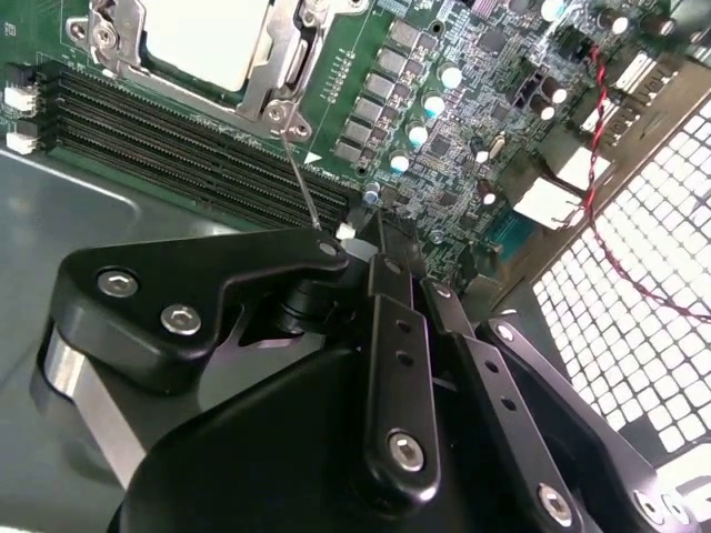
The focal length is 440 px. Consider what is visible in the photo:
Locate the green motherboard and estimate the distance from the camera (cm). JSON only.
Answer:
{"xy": [467, 101], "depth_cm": 18.3}

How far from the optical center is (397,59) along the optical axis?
16.7 cm

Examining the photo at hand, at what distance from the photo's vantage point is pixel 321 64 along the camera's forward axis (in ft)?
0.576

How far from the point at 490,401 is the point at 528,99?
132 millimetres

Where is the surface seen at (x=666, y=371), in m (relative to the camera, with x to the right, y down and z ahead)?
(0.089, 0.031, 0.124)

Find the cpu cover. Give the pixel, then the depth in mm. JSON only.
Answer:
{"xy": [280, 57], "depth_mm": 168}

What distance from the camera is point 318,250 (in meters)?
0.110

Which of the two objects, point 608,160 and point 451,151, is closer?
point 608,160

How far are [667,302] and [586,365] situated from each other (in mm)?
34

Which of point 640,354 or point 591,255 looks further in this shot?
point 591,255

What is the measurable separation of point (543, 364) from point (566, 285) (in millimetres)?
75

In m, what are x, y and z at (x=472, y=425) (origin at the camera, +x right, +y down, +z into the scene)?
(0.021, 0.029, 0.080)

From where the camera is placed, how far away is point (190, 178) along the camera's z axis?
8.16 inches

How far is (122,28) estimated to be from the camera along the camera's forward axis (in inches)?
6.43

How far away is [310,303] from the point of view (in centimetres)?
10.8

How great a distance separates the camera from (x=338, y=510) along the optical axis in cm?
5.9

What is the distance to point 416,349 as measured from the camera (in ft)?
0.286

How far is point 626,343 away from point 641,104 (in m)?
0.093

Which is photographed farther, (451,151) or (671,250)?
(451,151)
